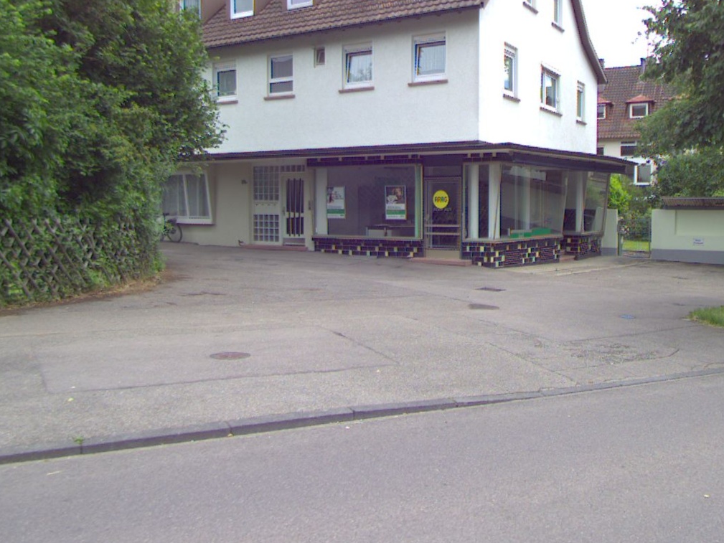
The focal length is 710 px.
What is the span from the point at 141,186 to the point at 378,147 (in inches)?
267

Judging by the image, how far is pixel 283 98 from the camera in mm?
20512

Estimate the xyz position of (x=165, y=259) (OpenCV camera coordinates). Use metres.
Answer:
(-4.57, -0.29, 16.56)

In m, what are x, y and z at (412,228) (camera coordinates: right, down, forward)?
(1.35, -1.11, 18.67)

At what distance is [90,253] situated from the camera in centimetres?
1138

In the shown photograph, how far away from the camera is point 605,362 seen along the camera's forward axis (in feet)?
25.2

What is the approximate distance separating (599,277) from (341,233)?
7.47 metres

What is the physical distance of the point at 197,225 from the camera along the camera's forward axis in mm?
22741

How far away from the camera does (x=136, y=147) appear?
12108 mm

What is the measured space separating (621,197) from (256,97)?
2253 cm

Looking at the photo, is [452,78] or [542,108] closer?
[452,78]

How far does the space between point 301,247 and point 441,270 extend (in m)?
5.45

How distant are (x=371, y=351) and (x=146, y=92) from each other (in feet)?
32.3

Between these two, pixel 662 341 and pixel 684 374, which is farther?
pixel 662 341

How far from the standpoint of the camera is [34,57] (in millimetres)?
9174

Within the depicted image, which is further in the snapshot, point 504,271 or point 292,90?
point 292,90

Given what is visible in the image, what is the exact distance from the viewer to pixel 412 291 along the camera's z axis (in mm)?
11983

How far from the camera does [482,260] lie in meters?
17.6

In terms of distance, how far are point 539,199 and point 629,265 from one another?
4522 millimetres

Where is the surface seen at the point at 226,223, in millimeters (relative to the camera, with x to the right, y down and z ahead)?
(-4218, -1451, 22024)

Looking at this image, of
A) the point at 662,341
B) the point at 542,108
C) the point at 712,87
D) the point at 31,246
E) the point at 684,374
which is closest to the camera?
the point at 684,374

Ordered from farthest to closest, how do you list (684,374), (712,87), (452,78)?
(452,78), (712,87), (684,374)

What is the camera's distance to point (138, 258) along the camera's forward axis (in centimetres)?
1311
